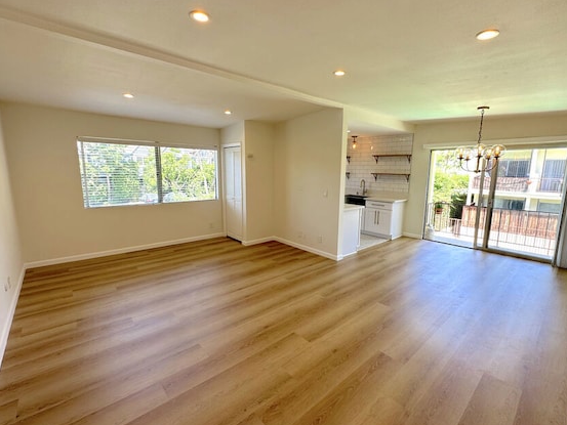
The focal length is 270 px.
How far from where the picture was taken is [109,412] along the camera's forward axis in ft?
5.77

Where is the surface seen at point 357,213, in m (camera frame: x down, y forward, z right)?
(0.02, 4.85, 1.36)

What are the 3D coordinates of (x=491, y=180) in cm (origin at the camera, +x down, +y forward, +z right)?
(-60, 490, 394)

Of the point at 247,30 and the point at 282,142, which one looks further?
the point at 282,142

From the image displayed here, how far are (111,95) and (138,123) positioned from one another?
4.90 feet

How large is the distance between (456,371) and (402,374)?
0.44m

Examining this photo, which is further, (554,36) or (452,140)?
(452,140)

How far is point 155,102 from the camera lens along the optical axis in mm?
3874

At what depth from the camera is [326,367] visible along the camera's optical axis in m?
2.12

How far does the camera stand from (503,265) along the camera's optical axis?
14.0 feet

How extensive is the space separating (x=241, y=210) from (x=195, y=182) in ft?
3.93

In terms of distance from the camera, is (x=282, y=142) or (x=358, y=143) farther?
(x=358, y=143)

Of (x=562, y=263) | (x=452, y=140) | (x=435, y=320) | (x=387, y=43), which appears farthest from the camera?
(x=452, y=140)

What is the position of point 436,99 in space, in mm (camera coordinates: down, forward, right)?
(-1559, 3599, 2118)

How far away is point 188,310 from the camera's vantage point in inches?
117

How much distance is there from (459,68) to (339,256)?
306 cm

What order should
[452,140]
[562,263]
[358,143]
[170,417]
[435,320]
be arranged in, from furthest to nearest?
[358,143] > [452,140] > [562,263] > [435,320] > [170,417]

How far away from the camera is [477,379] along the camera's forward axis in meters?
1.97

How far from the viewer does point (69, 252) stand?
4552 millimetres

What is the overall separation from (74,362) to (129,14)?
261cm

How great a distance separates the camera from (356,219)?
4.87 meters

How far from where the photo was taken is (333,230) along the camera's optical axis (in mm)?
4498

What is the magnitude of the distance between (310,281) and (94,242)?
379 centimetres
